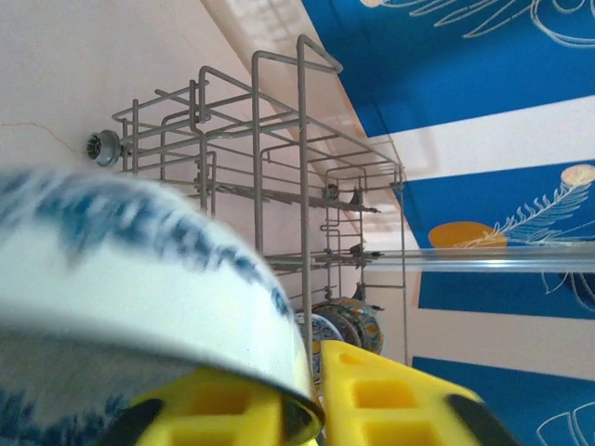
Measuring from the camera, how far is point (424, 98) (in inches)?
21.50

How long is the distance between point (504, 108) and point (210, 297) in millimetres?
588

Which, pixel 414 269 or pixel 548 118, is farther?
pixel 414 269

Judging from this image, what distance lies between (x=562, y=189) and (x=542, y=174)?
5.2cm

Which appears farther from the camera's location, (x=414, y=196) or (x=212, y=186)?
(x=414, y=196)

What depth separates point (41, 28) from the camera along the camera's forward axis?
323mm

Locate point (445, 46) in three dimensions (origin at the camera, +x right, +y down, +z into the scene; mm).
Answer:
(193, -229, 473)

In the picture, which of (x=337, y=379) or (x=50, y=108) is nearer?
(x=337, y=379)

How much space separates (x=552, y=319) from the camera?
716 mm

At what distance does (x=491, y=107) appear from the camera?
52.7 cm

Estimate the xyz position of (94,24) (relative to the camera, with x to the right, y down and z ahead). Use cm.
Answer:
(-20.5, -20.0, 36.5)

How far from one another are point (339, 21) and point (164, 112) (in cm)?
25.8

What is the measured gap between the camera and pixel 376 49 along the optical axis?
1.645ft

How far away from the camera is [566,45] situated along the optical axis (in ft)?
1.426

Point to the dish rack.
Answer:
(301, 185)

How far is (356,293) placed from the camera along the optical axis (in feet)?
2.348

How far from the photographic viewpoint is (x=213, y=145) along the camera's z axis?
462 mm

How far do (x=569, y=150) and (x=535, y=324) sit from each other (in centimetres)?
36.6
